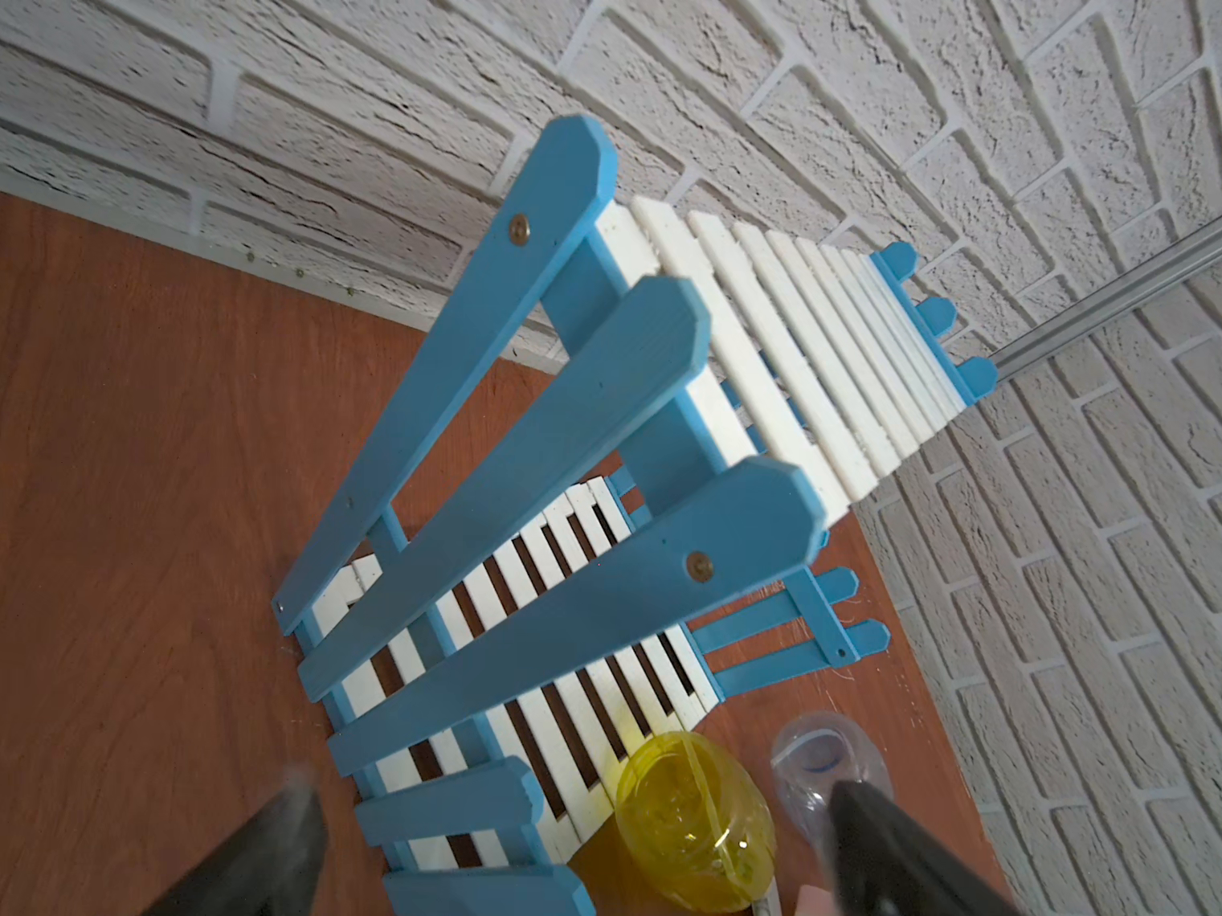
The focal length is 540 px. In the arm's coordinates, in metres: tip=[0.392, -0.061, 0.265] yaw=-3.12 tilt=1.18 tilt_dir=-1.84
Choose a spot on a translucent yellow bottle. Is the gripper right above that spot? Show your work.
Translucent yellow bottle: pixel (696, 821)
Spot straight below the gripper: (289, 872)
Gap right in the picture ≈ 0.212 m
Gap up in the picture ≈ 0.026 m
Picture right, in the arm's axes = (cos(yaw), sin(yaw)) = (cos(-3.12), sin(-3.12)) = (-1.000, -0.022)
Picture up, in the arm's axes = (-sin(yaw), cos(yaw)) = (0.022, -1.000)
Move = gap right * picture right + gap up * picture up = 0.212 * (-1.000, -0.022) + 0.026 * (0.022, -1.000) = (-0.211, -0.031) m
Goal = tip + move = (0.392, -0.061) + (-0.211, -0.031) = (0.181, -0.092) m
Length of the move = sqrt((-0.211)^2 + (-0.031)^2) = 0.213 m
Lined up (within 0.02 m)? 0.213 >= 0.02, so no
